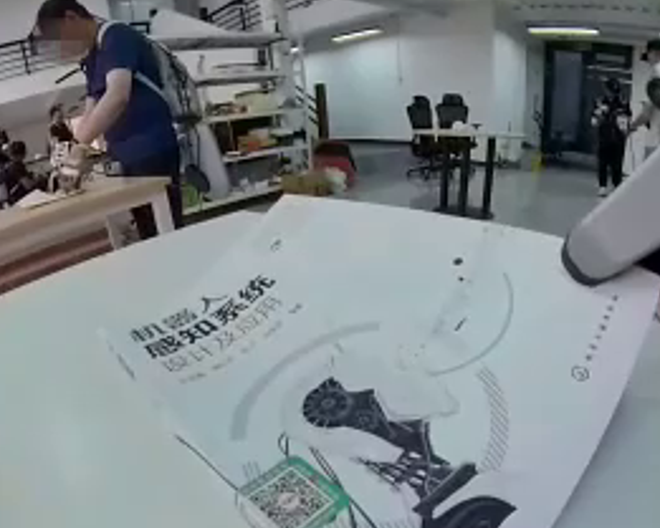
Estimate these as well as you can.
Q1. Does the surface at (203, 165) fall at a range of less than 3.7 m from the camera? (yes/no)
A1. yes

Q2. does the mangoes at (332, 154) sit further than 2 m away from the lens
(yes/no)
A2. not visible

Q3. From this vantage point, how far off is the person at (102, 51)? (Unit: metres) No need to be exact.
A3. 1.4

